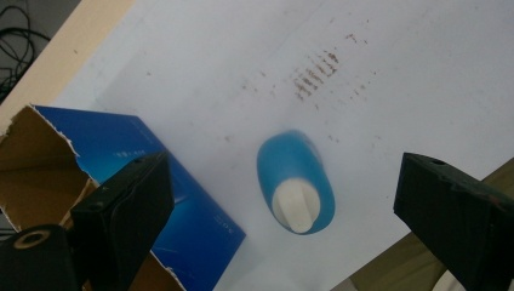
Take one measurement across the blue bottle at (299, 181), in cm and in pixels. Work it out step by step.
Actual size ~ 5.0 cm
Edges: (265, 195), (324, 173)
Size in pixels = sqrt((324 - 265)**2 + (195 - 173)**2) = 63 px
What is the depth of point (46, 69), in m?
0.453
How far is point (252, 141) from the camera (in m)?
0.374
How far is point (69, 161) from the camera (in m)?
0.358
